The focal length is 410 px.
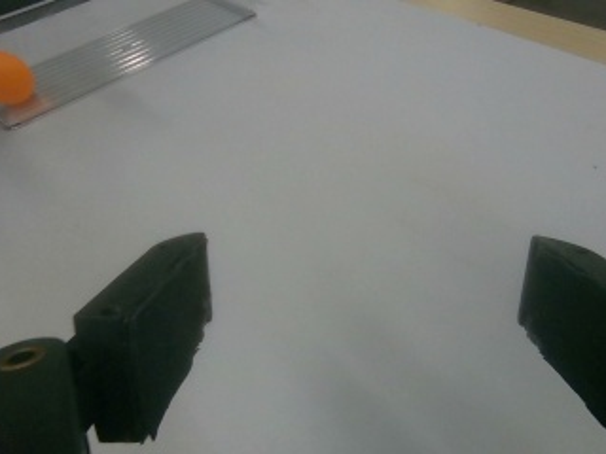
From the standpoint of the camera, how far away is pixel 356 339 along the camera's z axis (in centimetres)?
19.3

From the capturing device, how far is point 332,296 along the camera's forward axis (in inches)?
8.25

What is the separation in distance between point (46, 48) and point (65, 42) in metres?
0.018

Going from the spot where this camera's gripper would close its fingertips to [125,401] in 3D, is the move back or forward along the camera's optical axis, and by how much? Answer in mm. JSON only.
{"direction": "back", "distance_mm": 54}

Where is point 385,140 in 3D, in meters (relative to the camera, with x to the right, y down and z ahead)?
(0.057, -0.059, 0.280)

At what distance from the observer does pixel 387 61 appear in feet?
1.128

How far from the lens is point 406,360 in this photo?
7.24 inches

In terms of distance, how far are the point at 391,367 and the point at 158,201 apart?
177 mm

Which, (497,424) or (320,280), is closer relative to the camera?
(497,424)

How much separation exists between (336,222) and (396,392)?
0.100 m

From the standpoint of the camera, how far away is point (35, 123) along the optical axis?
342 millimetres

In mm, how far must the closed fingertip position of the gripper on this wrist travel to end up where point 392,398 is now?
95

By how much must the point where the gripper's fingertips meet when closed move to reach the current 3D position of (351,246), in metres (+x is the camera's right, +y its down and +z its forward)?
(0.012, 0.005, 0.116)

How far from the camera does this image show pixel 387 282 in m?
0.210

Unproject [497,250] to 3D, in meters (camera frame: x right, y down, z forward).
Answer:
(0.104, 0.013, 0.214)

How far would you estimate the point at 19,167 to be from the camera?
308mm

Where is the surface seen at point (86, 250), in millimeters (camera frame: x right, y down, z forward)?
(-127, 14, 250)

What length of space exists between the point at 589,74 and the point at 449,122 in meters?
0.125

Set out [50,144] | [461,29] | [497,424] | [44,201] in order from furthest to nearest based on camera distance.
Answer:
[461,29] > [50,144] > [44,201] > [497,424]

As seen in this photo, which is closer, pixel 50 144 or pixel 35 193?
pixel 35 193

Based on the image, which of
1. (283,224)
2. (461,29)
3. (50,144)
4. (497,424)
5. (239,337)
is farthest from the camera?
(461,29)

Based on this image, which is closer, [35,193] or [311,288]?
[311,288]

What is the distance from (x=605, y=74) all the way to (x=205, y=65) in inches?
12.84

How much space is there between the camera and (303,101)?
321 millimetres

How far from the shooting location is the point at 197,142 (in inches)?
11.92

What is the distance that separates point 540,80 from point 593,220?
14.0cm

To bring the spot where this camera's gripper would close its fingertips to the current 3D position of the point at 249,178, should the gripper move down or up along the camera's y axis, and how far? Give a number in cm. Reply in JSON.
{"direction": "up", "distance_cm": 3.8}
